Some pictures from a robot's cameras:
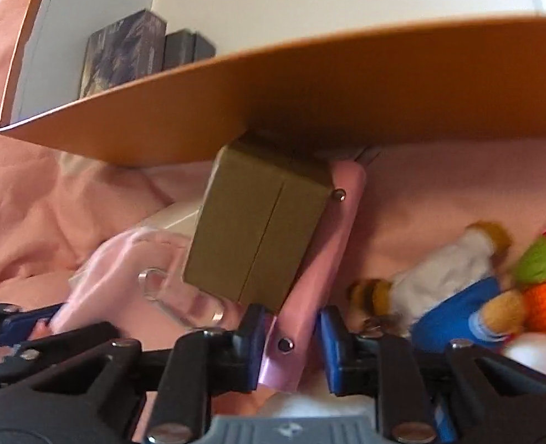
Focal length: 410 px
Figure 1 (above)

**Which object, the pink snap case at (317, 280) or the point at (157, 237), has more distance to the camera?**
the point at (157, 237)

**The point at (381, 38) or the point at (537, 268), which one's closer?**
the point at (381, 38)

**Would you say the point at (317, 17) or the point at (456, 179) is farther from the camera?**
the point at (317, 17)

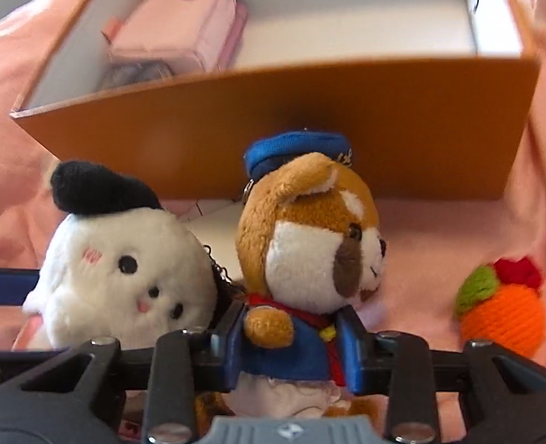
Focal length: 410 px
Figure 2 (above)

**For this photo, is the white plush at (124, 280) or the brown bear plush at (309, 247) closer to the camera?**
the brown bear plush

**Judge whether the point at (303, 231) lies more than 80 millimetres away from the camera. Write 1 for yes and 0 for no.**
1

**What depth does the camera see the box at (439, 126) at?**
about 174 millimetres

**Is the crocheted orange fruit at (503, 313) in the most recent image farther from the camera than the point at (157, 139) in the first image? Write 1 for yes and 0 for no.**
0

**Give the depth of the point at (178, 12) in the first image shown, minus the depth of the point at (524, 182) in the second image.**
78 millimetres

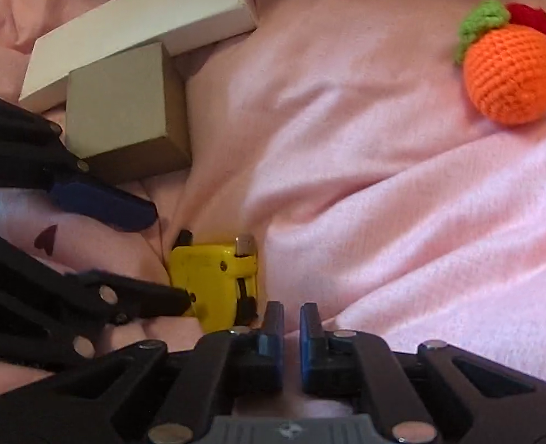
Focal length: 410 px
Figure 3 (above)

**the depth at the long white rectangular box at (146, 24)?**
about 208 millimetres

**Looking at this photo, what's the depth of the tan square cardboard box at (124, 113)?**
about 192 millimetres

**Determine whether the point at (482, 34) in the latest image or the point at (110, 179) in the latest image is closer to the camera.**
the point at (482, 34) in the latest image

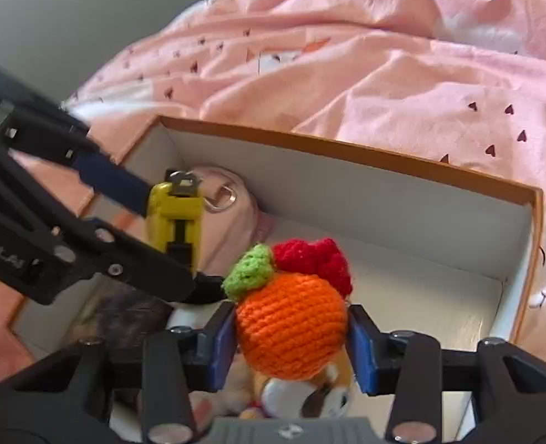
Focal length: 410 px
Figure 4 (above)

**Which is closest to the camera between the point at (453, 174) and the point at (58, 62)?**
the point at (453, 174)

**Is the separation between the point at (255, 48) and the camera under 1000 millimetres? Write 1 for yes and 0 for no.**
1

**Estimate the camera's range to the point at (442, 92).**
about 391 millimetres

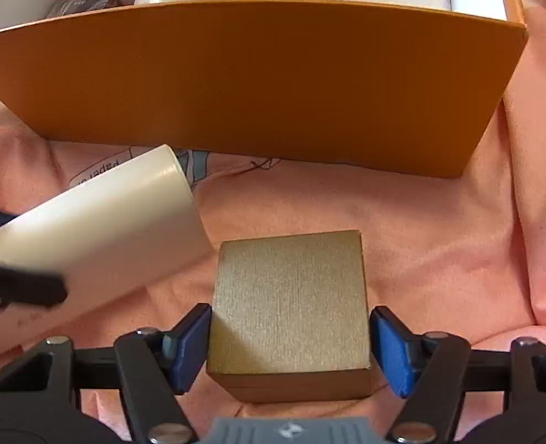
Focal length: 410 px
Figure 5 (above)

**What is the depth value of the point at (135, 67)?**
about 176 millimetres

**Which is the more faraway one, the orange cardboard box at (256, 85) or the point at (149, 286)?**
the point at (149, 286)

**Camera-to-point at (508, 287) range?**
about 178 millimetres

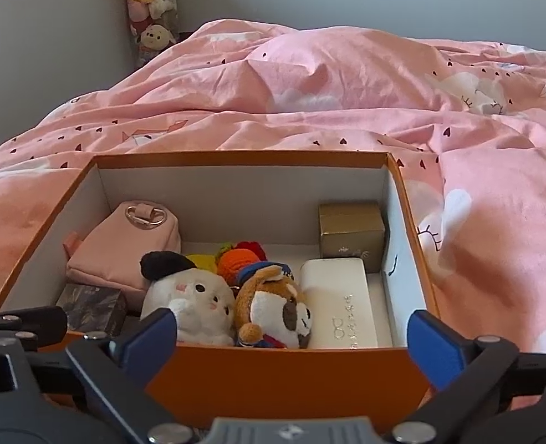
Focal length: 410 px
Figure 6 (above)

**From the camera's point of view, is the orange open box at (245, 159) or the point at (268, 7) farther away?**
the point at (268, 7)

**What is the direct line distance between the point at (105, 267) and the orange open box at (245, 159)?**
about 162 millimetres

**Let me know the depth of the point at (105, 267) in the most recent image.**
about 338 millimetres

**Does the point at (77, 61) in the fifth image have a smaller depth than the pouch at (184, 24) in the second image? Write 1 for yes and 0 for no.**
1

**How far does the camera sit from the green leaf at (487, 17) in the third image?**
about 131 millimetres

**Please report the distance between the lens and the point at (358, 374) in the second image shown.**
about 91 millimetres

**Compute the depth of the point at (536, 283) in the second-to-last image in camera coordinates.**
about 170 millimetres

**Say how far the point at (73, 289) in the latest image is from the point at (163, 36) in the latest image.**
about 1985 millimetres

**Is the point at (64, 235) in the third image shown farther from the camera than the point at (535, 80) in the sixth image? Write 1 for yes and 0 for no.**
0

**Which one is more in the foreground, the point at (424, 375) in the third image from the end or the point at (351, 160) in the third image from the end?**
the point at (424, 375) in the third image from the end

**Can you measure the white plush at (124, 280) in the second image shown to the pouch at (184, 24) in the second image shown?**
about 235 millimetres

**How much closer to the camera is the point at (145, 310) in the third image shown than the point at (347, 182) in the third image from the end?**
124 millimetres

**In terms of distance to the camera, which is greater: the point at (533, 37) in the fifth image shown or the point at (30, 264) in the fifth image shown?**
the point at (533, 37) in the fifth image shown

